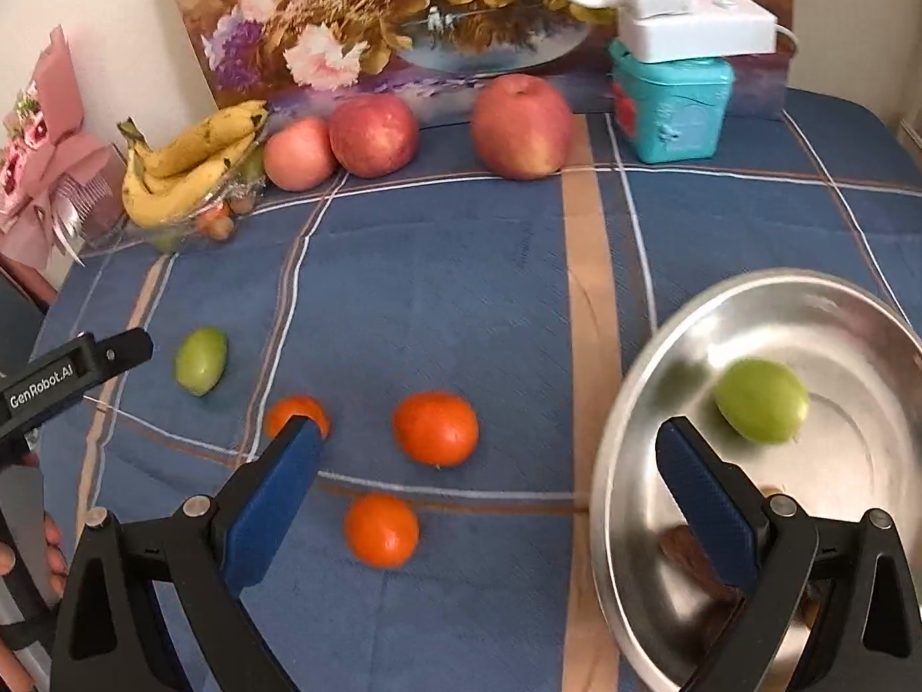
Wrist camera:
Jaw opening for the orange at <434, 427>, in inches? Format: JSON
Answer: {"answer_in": 1.6}
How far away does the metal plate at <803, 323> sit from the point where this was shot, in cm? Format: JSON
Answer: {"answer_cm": 18.1}
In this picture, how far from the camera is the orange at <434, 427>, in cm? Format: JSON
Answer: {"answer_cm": 17.5}
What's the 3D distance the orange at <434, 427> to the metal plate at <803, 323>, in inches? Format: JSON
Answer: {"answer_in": 8.2}
